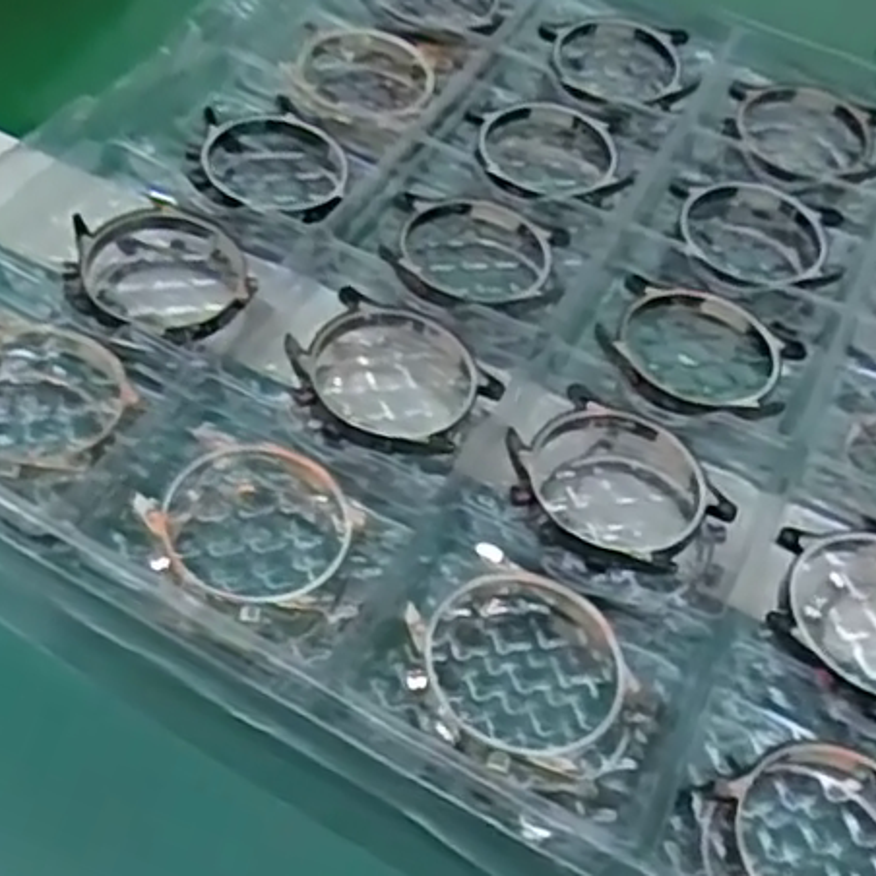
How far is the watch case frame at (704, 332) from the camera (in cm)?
32.3
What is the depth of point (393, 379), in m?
0.301
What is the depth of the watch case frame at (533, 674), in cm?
25.4
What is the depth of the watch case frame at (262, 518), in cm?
26.8
